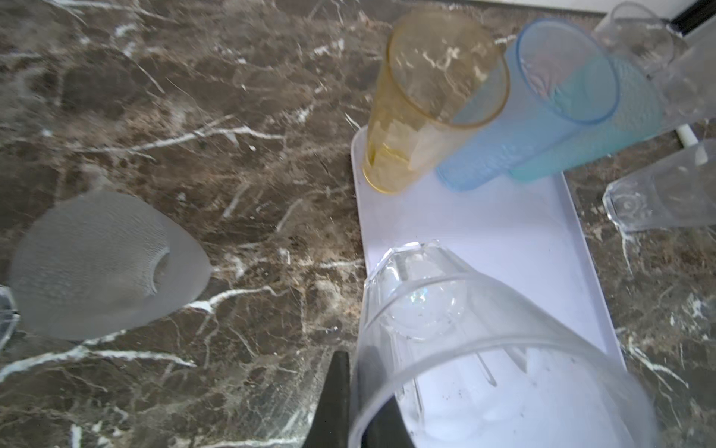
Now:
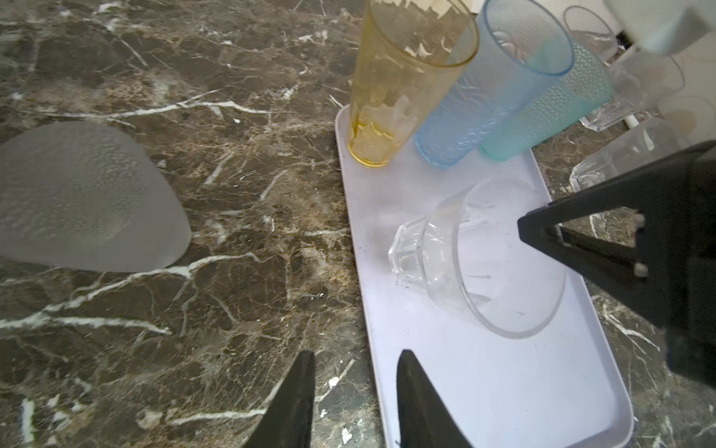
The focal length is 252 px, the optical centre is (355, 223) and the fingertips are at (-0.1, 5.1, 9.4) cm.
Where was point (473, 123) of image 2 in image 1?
[497, 157]
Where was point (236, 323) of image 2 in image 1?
[254, 356]
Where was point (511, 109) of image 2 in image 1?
[541, 148]
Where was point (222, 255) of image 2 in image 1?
[240, 289]
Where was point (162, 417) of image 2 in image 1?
[190, 444]
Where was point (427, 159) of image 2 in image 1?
[447, 184]
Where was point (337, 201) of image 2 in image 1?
[352, 231]
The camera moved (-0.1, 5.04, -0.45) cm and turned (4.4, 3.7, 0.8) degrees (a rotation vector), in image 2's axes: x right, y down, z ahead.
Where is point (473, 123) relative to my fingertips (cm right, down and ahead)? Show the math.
Match in image 1: (497, 157)
Lens distortion: small
Corrected for the turn = (497, 157) rotated by (-4.4, -3.7, -0.8) degrees = (473, 177)
Parallax in y = 177 - 123 = 54 px
Pixels from centre = 177 - 223 = -46 px
Depth = (focal length * move down - pixels from centre * move ahead) / parallax = (252 * 5.04 - (-46) * (-0.45)) / 54 = (1270.08 - 20.7) / 54 = 1249.38 / 54 = 23.1 cm
Right of the camera ~ 10.8 cm
Down from the camera ~ -8.6 cm
Offset = (right, down, depth) - fingertips = (10.8, -8.6, 23.1) - (-0.1, 5.1, 9.4) = (10.9, -13.7, 13.7) cm
Would closing now pinch that exact spot? no
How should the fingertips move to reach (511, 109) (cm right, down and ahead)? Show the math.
Match in image 1: (541, 148)
Lens distortion: small
Corrected for the turn = (541, 148) rotated by (-4.4, -3.7, -0.8) degrees = (513, 169)
Parallax in y = 169 - 109 = 60 px
Pixels from centre = 169 - 223 = -54 px
Depth = (focal length * move down - pixels from centre * move ahead) / parallax = (252 * 5.04 - (-54) * (-0.45)) / 60 = (1270.08 - 24.3) / 60 = 1245.78 / 60 = 20.8 cm
Right of the camera ~ 13.0 cm
Down from the camera ~ -8.9 cm
Offset = (right, down, depth) - fingertips = (13.0, -8.9, 20.8) - (-0.1, 5.1, 9.4) = (13.1, -14.0, 11.4) cm
Would closing now pinch that exact spot? no
